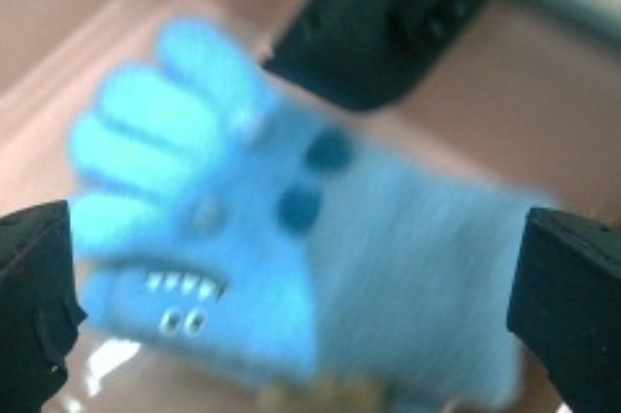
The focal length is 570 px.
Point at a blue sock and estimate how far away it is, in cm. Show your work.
Pixel: (305, 263)
Opposite edges: (249, 382), (345, 130)
Span in pixels = sqrt((345 - 249)^2 + (382 - 130)^2) = 270 px
Real span: about 7.5 cm
Distance from the camera = focal length * real span / span in pixels = 570 * 7.5 / 270 = 15.8 cm
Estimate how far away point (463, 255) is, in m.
0.14
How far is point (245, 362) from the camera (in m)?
0.15
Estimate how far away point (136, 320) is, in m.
0.16
